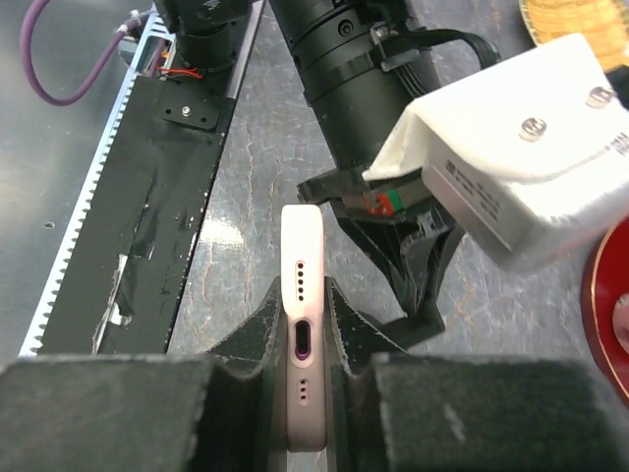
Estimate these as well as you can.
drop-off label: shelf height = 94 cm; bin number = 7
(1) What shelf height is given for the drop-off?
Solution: The shelf height given is 94 cm.
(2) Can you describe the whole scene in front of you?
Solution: Your gripper holds a narrow pale pink object upright in the middle of the view, over a grey, worn-looking surface. Beyond it is a black robot arm with a white box-like part on it, and a dark rail with a toothed white strip runs along the left. A red round item is partly visible at the right edge, and something yellow sits at the top right.
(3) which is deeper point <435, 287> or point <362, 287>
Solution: Point <362, 287>.
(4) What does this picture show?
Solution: Your dark gripper is holding a slim pale pink object with small holes along its edge above a grey surface, with another black robot arm nearby.
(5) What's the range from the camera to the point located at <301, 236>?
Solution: Roughly 10.3 centimetres.
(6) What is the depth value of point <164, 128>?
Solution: Roughly 43.3 centimetres.
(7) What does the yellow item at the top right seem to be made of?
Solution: It looks like it is woven, perhaps from straw or a similar fibre.
